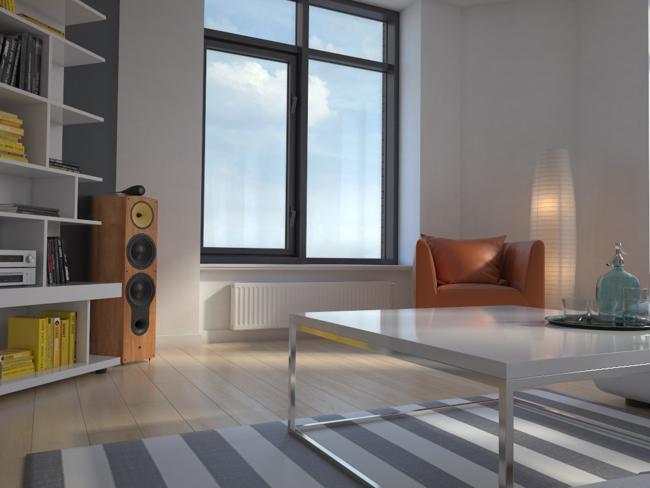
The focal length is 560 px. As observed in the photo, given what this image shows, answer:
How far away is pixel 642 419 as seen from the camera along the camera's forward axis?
2.27 metres

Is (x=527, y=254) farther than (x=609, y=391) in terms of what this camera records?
Yes

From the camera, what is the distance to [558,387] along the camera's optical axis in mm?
2882

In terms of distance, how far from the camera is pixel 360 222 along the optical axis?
5.25 metres

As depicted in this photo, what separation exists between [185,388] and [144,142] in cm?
193

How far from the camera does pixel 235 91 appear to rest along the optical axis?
15.5 feet

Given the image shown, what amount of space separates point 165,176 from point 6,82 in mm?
1403

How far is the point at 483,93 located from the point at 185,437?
4247mm

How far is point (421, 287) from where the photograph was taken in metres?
3.91

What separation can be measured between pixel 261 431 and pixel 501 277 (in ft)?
9.64

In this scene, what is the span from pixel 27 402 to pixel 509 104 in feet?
14.4

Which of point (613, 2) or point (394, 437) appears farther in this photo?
point (613, 2)

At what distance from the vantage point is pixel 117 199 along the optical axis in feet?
11.0

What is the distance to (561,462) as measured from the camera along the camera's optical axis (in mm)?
1774

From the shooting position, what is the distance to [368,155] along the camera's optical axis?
5302mm

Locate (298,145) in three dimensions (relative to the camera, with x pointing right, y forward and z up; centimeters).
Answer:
(-24, 492, 86)

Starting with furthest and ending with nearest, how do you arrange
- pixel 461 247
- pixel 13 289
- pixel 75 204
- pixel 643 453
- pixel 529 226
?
pixel 529 226
pixel 461 247
pixel 75 204
pixel 13 289
pixel 643 453

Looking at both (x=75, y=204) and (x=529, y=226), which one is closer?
(x=75, y=204)

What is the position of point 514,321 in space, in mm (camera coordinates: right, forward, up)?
(623, 1850, -256)

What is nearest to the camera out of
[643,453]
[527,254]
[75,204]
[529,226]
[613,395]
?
[643,453]

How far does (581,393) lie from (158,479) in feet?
6.84

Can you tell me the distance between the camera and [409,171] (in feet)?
16.9

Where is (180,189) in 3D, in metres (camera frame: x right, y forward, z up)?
(-1.04, 4.05, 0.39)
